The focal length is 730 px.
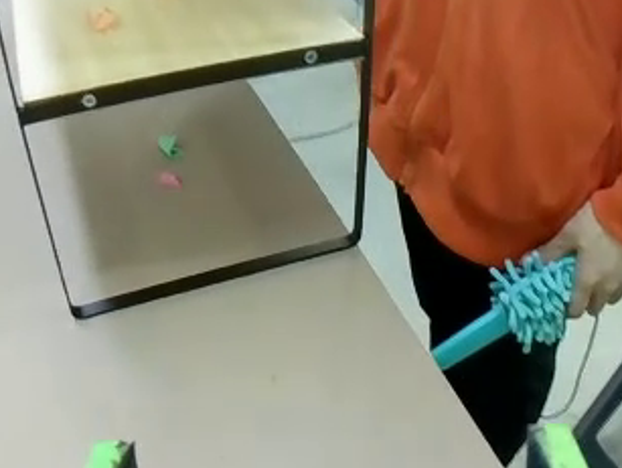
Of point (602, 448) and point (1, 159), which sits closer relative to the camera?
point (1, 159)

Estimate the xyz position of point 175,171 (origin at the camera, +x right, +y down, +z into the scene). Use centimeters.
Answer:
(-11.1, -5.1, 59.0)

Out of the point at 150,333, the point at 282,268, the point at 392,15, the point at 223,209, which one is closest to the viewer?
the point at 150,333

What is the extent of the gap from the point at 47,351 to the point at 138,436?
9.3 cm

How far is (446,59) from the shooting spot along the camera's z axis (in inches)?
25.85

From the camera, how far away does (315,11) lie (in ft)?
1.455

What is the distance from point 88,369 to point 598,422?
1.039m

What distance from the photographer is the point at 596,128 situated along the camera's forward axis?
58.9 cm

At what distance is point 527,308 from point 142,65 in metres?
0.448

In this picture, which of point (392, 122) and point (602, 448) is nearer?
point (392, 122)

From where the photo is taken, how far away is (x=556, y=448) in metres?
0.125

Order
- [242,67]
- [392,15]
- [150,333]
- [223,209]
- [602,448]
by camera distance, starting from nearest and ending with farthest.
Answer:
1. [242,67]
2. [150,333]
3. [223,209]
4. [392,15]
5. [602,448]

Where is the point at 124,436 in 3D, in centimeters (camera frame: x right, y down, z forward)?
(-10.6, 11.6, 39.7)

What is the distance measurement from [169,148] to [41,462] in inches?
12.17

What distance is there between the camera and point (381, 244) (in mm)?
1642

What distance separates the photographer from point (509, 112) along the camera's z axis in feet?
2.018

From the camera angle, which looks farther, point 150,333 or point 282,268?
point 282,268

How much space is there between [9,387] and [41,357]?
1.18 inches

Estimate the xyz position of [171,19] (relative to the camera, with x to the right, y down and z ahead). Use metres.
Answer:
(-0.087, -0.134, 0.437)

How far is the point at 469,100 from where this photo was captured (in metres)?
0.641

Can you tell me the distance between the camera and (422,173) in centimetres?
75.1

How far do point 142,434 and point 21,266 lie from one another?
0.590ft

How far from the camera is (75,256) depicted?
0.511 m
